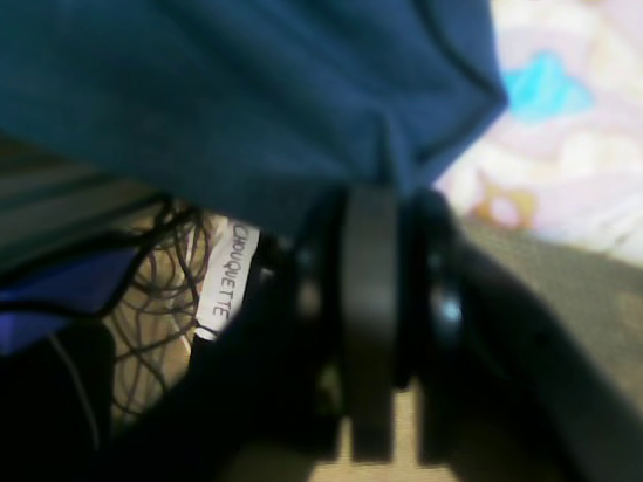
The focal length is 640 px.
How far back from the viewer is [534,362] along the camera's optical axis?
73 mm

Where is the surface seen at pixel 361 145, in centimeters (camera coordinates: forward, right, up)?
(11.2, 0.7, 1.6)

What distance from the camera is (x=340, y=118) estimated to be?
0.112 metres

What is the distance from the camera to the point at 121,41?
0.122 metres

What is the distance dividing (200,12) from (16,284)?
0.283 m

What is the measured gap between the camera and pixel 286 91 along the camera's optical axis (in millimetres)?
114

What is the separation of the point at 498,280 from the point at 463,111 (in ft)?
0.119

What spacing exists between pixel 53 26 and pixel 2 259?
0.246 metres

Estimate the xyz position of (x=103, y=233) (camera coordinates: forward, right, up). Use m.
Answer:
(0.400, -0.128, 0.004)

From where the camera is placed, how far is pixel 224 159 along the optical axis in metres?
0.123

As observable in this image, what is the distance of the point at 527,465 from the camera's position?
0.225ft

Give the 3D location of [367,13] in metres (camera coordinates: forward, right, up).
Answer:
(0.108, 0.008, 0.037)

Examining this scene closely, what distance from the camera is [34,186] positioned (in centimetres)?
33.9

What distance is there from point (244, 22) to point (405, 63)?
0.029 m

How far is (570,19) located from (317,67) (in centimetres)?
4.4

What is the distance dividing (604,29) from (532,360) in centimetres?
6.6

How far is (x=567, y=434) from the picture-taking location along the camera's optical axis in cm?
6.3

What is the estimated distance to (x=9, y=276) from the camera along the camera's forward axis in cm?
34.7
